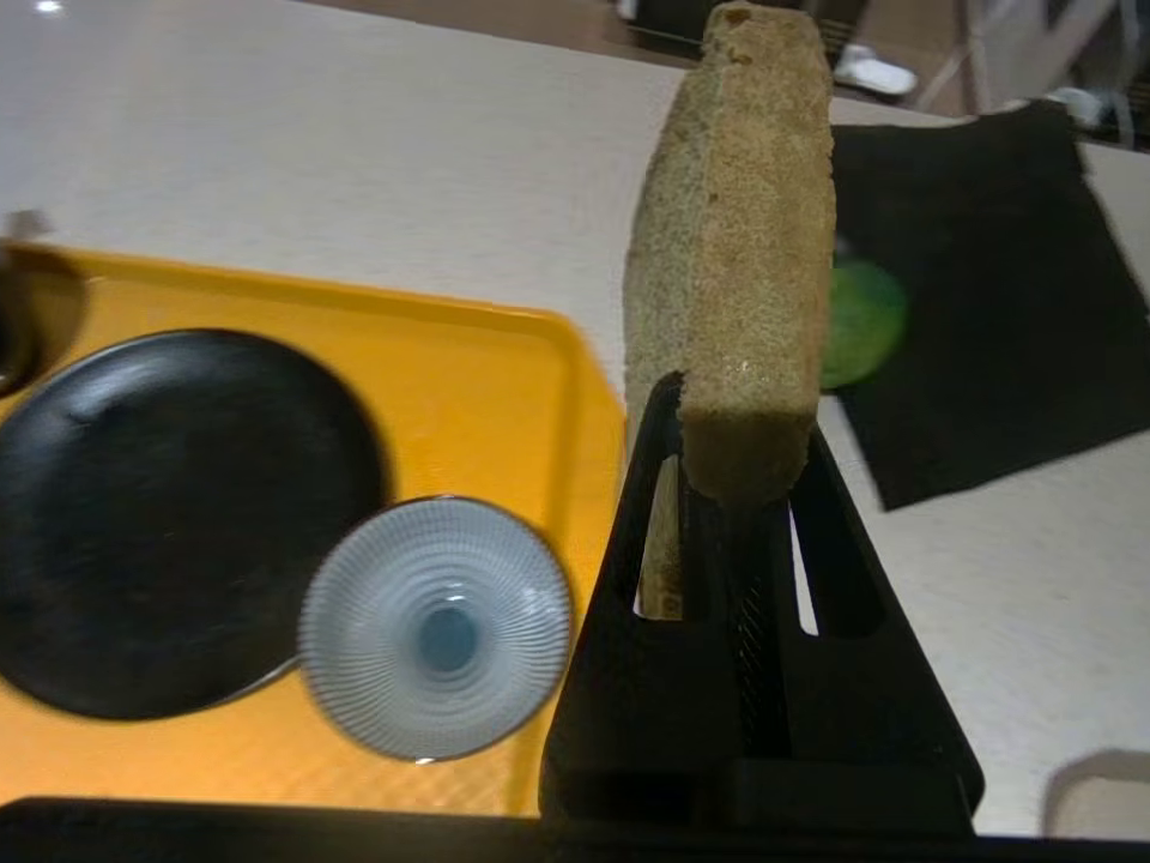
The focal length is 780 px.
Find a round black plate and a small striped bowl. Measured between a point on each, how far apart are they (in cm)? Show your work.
Round black plate: pixel (174, 481), depth ≈ 39.7 cm
Small striped bowl: pixel (435, 619), depth ≈ 39.0 cm
Offset in the image plane ≈ 15.4 cm
Depth offset = 39.7 - 39.0 = 0.7 cm
Distance = √(offset in the image plane² + depth offset²) = √(15.4² + 0.7²) = 15.4 cm
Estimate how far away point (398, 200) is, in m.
0.49
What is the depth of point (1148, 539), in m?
0.47
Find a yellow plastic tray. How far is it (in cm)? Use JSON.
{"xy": [478, 381], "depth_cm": 45.5}
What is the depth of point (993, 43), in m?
1.73
